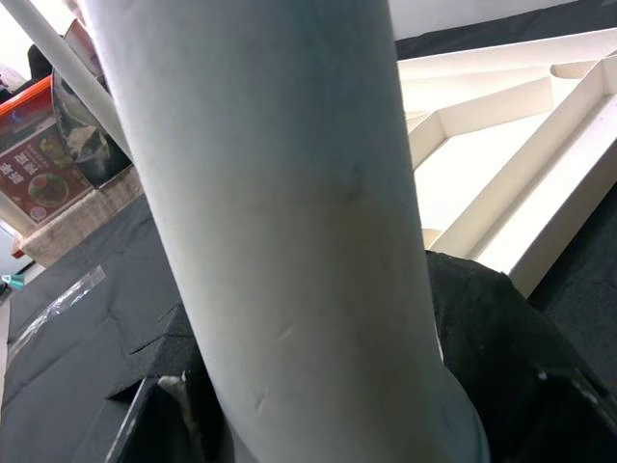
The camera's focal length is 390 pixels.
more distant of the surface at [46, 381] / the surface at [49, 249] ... the surface at [49, 249]
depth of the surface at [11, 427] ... 0.42 m
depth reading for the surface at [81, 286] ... 0.60 m
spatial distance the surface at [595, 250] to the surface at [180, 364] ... 0.26 m
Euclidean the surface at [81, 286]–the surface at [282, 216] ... 0.66 m
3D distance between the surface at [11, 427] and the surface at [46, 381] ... 0.05 m
